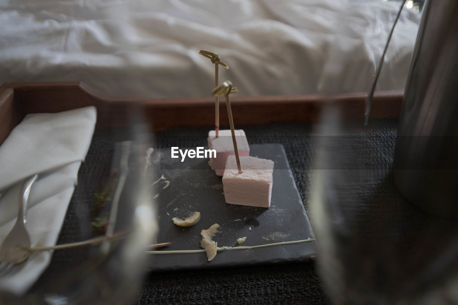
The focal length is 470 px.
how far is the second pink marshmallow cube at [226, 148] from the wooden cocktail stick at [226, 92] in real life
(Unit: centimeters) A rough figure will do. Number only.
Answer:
7
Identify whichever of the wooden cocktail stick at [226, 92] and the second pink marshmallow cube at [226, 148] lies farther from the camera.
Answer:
second pink marshmallow cube
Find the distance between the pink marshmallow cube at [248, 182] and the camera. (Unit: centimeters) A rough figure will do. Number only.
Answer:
32
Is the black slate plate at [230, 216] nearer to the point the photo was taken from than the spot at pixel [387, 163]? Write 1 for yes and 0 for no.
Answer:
0
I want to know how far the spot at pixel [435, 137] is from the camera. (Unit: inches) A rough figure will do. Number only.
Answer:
9
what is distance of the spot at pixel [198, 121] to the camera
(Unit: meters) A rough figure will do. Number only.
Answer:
0.44
